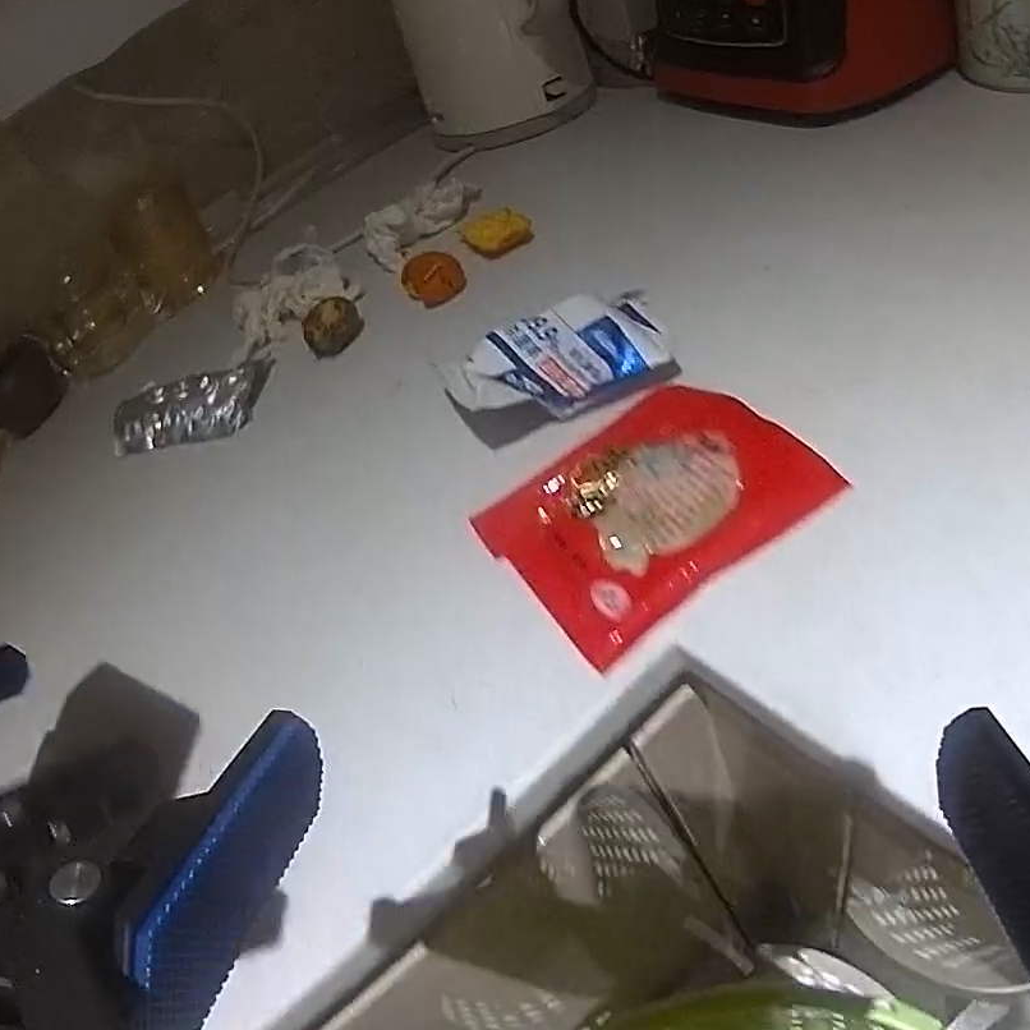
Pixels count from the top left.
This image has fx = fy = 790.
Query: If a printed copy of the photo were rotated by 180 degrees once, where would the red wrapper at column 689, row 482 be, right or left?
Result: left
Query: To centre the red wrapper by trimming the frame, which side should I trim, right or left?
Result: left
